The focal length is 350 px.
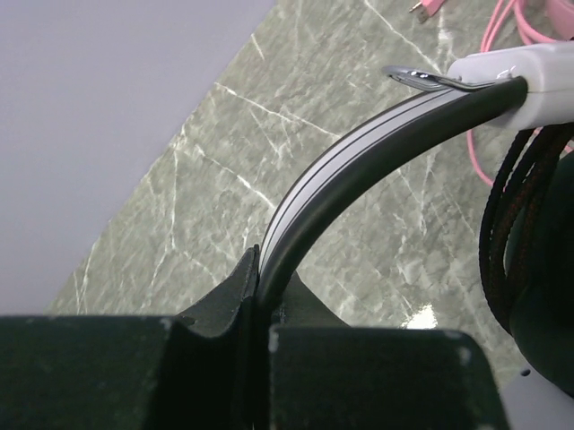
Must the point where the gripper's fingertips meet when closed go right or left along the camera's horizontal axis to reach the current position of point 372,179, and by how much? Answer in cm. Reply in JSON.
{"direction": "right", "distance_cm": 2.6}

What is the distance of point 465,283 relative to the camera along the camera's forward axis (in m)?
0.304

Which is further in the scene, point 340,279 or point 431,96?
point 340,279

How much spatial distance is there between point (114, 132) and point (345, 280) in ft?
1.326

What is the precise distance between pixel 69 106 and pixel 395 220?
43.9 cm

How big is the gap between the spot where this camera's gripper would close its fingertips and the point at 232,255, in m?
0.306

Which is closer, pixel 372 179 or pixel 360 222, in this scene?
pixel 372 179

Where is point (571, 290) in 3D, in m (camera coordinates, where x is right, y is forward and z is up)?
(0.096, 0.116, -0.025)

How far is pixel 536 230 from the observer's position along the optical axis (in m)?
0.126

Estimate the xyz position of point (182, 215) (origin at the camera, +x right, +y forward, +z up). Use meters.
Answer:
(-0.152, 0.516, 0.003)

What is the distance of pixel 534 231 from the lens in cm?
12.6

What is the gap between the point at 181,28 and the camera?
48.1cm

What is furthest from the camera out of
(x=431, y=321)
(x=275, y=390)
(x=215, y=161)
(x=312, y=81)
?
(x=215, y=161)

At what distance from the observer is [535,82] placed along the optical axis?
7.6 centimetres

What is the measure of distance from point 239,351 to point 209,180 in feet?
1.519

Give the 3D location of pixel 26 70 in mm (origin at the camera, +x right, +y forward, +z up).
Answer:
(-307, 412, 174)

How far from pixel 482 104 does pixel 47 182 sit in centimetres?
58.6

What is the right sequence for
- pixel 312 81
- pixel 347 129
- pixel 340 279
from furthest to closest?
pixel 312 81 > pixel 347 129 > pixel 340 279

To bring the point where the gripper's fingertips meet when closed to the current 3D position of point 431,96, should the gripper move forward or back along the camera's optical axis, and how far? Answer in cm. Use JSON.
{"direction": "back", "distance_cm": 5.9}

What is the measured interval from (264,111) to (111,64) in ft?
0.688

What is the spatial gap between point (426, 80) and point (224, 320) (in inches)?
3.28

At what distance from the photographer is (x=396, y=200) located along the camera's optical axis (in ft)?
1.166

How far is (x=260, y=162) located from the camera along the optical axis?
46.3 centimetres

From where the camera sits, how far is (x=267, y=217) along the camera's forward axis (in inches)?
17.10

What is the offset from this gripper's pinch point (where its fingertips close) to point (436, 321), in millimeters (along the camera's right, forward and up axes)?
(139, 160, -74)

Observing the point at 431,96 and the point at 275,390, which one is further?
the point at 431,96

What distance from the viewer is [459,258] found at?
0.312 meters
